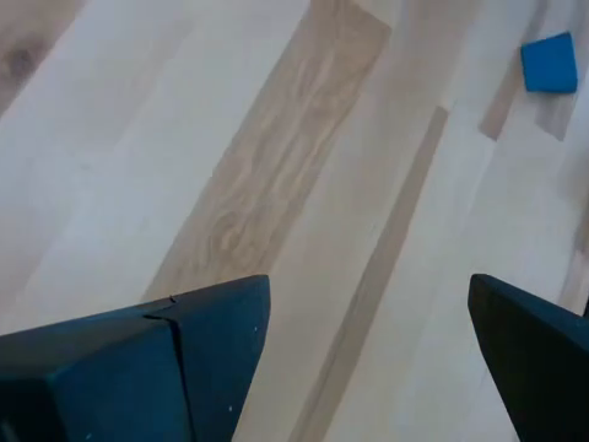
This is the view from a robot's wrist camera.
(1) How far is the spot at pixel <448, 392> away from the spot at pixel <127, 214>? Use cm.
Solution: 19.0 cm
(2) So which is further, the spot at pixel <576, 249> or the spot at pixel <277, 237>?
Solution: the spot at pixel <576, 249>
(3) Estimate depth: the lone blue block. Use cm. (Use 'missing' if it's out of view.)
Solution: 23.5 cm
